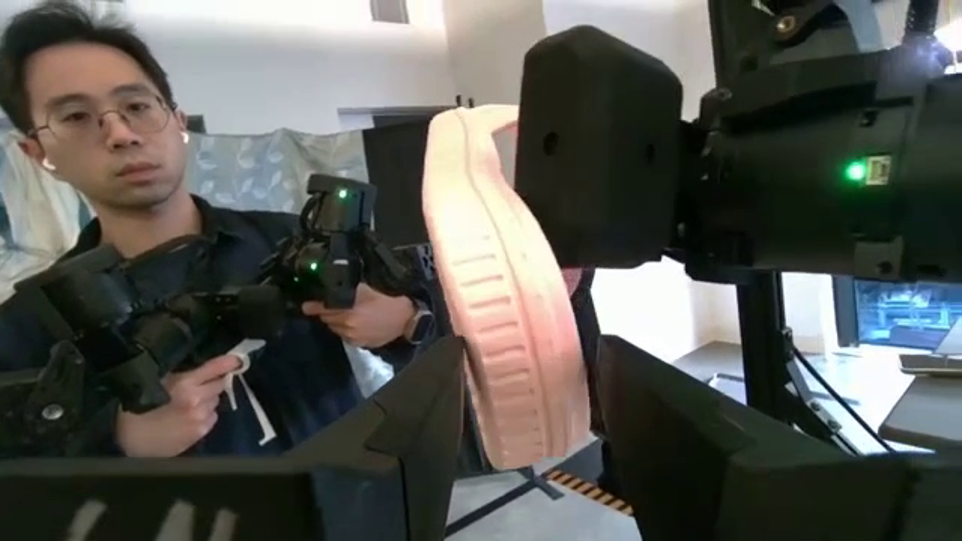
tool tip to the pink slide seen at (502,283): 0.018 m
